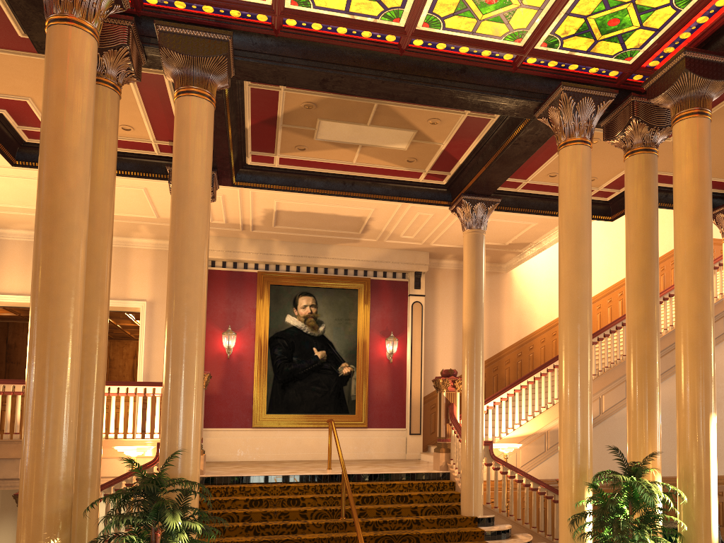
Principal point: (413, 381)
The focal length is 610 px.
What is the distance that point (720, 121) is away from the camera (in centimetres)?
785

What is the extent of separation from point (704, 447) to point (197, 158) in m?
5.42

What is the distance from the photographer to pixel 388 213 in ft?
38.3

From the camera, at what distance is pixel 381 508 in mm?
9249

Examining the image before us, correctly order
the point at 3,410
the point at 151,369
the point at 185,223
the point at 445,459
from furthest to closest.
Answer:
the point at 3,410, the point at 151,369, the point at 445,459, the point at 185,223

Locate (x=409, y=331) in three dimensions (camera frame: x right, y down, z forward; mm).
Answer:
(-49, -1144, 14329)

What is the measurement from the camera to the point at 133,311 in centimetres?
1366

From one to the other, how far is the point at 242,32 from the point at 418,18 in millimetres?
1707

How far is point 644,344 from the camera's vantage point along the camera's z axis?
6.64 m

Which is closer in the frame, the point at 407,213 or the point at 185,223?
the point at 185,223

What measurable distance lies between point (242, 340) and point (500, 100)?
8435 millimetres

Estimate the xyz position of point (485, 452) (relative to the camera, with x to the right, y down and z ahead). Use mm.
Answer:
(1183, 1108, 9575)

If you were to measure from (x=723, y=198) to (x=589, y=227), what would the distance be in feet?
17.2

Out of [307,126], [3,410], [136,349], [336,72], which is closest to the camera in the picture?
[336,72]

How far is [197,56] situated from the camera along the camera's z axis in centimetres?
554

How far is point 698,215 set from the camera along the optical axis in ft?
19.4

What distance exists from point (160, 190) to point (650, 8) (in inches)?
319

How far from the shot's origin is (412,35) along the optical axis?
6.02 metres

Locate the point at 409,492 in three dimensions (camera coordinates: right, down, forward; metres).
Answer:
(0.00, 1.80, 9.92)

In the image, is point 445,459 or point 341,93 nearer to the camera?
point 341,93

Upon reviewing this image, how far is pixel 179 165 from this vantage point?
558 centimetres

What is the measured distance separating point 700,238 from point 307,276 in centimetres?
950

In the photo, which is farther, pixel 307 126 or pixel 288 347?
pixel 288 347
